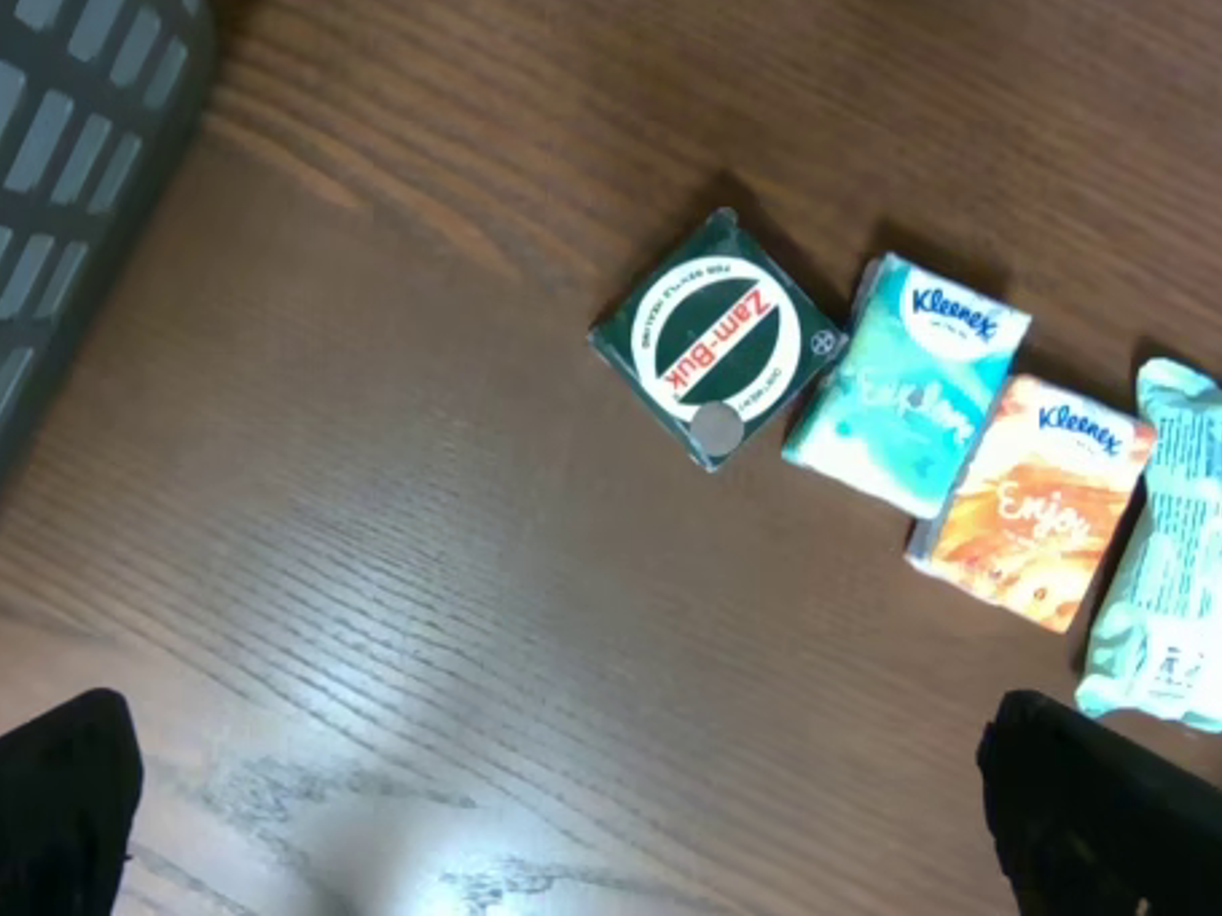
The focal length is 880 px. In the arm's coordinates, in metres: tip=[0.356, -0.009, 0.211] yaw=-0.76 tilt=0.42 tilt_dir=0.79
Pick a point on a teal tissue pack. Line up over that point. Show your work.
Teal tissue pack: at (895, 420)
Where the gripper would land: (542, 508)
Error right in the picture ≈ 0.113 m
Error up in the picture ≈ 0.033 m
Picture right, in the arm's axes = (cos(yaw), sin(yaw)) = (cos(-0.76), sin(-0.76)) = (0.725, -0.689)
Picture up, in the arm's axes = (-sin(yaw), cos(yaw)) = (0.689, 0.725)
Move = error right · picture right + error up · picture up = 0.113 · (0.725, -0.689) + 0.033 · (0.689, 0.725) = (0.105, -0.054) m
New position = tip + move = (0.356, -0.009) + (0.105, -0.054) = (0.461, -0.063) m
Distance to move = √(0.105² + (-0.054)²) = 0.118 m
Lined up before moving (within 0.02 m)? 0.118 ≥ 0.02, so no
